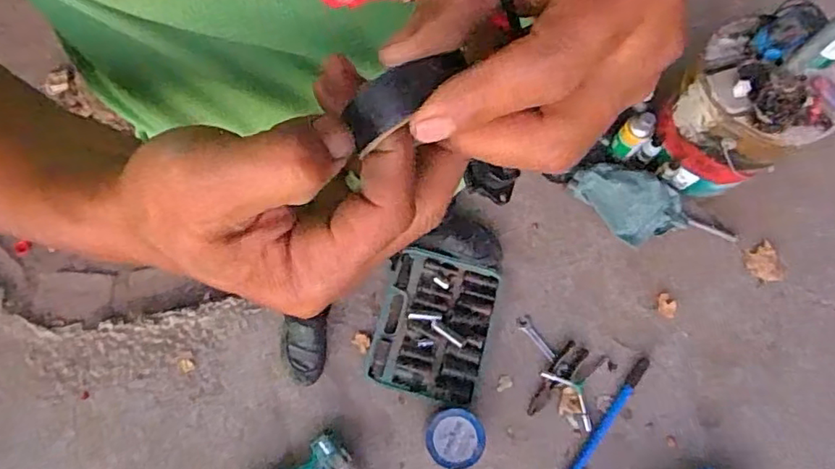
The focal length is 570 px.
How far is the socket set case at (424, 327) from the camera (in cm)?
128.6
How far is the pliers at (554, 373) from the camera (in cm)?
127.3
